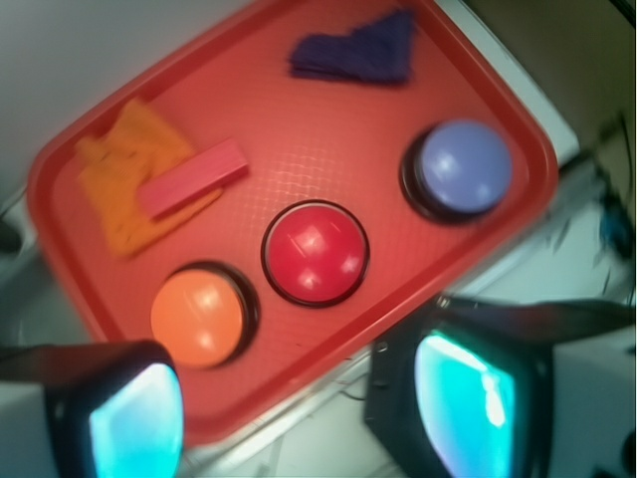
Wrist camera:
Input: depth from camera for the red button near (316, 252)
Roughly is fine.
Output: 10 inches
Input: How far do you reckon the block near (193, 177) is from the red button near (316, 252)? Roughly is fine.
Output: 5 inches
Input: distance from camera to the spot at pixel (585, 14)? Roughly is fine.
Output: 9 inches
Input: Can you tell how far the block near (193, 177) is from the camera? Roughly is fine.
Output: 11 inches
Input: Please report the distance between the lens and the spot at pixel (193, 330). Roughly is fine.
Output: 10 inches
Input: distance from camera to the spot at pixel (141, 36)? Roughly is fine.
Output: 11 inches
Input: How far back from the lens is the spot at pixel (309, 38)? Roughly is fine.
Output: 12 inches
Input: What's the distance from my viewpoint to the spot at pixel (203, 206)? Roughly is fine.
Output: 11 inches
